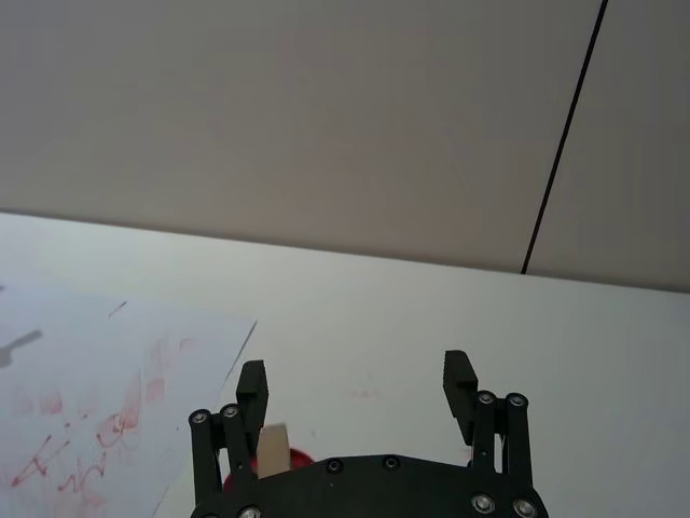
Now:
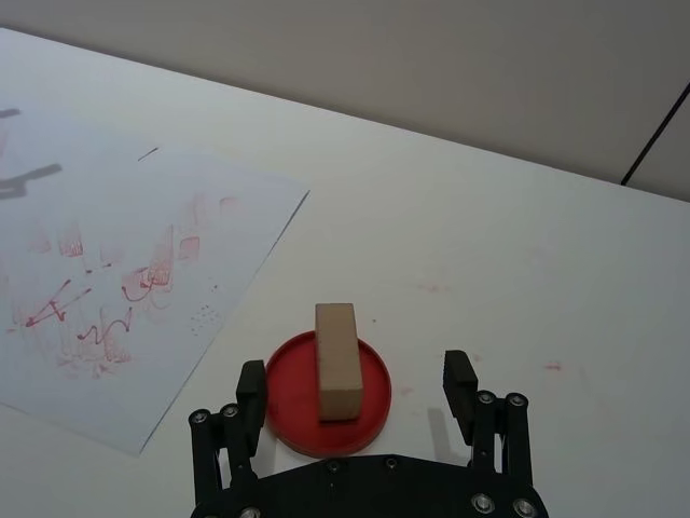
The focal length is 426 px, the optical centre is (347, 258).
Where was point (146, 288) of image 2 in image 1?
[117, 433]
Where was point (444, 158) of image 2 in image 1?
[366, 277]
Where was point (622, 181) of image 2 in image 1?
[522, 271]
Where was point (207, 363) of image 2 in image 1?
[173, 493]
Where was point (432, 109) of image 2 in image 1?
[356, 234]
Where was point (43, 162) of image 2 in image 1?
[26, 331]
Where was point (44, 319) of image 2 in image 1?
[28, 477]
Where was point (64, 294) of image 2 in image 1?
[45, 449]
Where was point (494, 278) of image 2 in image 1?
[414, 378]
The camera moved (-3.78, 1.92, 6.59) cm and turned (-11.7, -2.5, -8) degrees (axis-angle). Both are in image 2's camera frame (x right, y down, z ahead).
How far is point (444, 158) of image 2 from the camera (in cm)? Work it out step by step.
In image 1: (366, 277)
Lens distortion: small
Without the rotation = (366, 277) rotated by (11.7, 2.5, 8) degrees = (388, 193)
Disparity in x = 388 − 444 = -56 px
Pixels from centre = 388 − 347 = 41 px
Depth = (focal length × move right − pixels from centre × move ahead) / disparity = (426 × (-3.78) − 41 × 6.59) / (-56) = (-1610.28 − 270.19) / (-56) = -1880.47 / (-56) = 33.6 cm
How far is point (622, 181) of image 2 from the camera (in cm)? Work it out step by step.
In image 1: (522, 271)
Lens distortion: small
Without the rotation = (522, 271) rotated by (11.7, 2.5, 8) degrees = (548, 209)
Disparity in x = 548 − 622 = -74 px
Pixels from centre = 548 − 347 = 201 px
Depth = (focal length × move right − pixels from centre × move ahead) / disparity = (426 × (-3.78) − 201 × 6.59) / (-74) = (-1610.28 − 1324.59) / (-74) = -2934.87 / (-74) = 39.7 cm
